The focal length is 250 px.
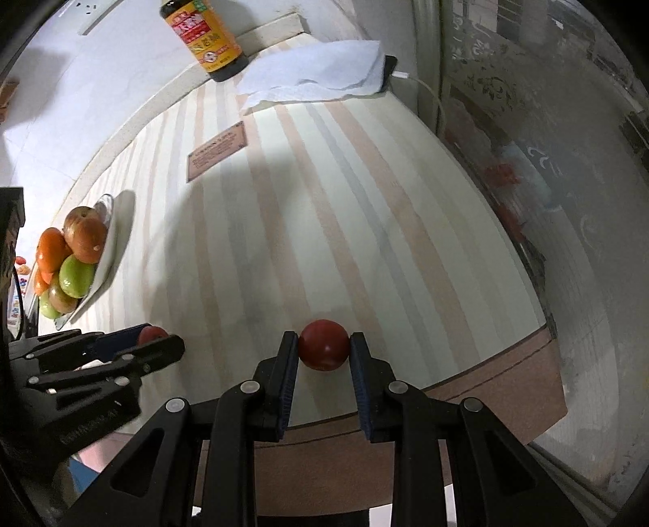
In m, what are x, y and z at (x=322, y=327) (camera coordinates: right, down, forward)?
(0.000, 0.025, 0.118)

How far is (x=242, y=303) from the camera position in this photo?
162 millimetres

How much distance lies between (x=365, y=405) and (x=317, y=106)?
0.233m

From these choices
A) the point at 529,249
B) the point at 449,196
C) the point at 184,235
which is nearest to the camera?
the point at 449,196

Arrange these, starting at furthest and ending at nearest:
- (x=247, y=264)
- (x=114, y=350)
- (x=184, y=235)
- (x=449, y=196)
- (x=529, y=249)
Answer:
(x=529, y=249)
(x=184, y=235)
(x=247, y=264)
(x=449, y=196)
(x=114, y=350)

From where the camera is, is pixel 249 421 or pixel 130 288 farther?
pixel 130 288

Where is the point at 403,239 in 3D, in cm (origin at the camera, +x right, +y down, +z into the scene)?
(4.8, -2.2, 14.4)

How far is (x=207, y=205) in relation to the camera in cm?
19.6

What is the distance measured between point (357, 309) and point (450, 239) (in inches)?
2.78

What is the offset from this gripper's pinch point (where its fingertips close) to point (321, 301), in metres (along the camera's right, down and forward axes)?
(-0.002, -0.021, 0.019)

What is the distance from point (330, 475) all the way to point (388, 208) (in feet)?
0.566

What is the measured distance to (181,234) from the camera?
0.645 feet

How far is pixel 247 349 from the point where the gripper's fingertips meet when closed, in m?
0.057

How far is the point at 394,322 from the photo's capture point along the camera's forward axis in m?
0.134

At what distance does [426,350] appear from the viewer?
125mm

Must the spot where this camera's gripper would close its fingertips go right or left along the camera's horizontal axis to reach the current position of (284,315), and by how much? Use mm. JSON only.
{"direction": "left", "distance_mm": 25}

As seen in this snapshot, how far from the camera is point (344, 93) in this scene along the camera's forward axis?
0.180 m

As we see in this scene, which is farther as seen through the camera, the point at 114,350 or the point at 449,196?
the point at 449,196

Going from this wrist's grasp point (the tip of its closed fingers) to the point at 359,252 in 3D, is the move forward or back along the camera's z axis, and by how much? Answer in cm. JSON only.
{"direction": "forward", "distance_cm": 2.0}

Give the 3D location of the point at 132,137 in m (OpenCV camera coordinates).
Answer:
(-0.361, -0.263, 0.317)

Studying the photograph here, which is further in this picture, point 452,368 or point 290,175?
point 290,175

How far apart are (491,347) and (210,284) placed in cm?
19.1

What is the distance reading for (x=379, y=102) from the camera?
0.177 meters

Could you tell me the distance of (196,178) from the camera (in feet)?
0.695

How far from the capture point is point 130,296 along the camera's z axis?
0.662 feet

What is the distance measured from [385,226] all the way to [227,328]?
0.408 feet
